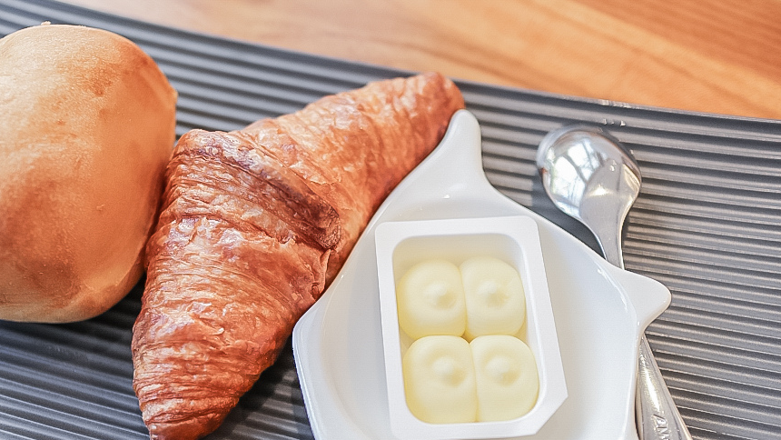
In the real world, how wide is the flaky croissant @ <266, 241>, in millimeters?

Around 57 mm, I'd say.

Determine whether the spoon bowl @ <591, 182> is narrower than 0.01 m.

nope

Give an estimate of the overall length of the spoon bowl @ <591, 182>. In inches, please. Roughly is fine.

It's 2 in long.

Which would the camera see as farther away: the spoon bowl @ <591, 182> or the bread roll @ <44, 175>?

The spoon bowl is further.

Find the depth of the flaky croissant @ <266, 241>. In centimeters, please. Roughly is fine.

That's 25 cm.

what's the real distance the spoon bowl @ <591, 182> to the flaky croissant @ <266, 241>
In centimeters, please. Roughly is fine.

Around 11 cm.

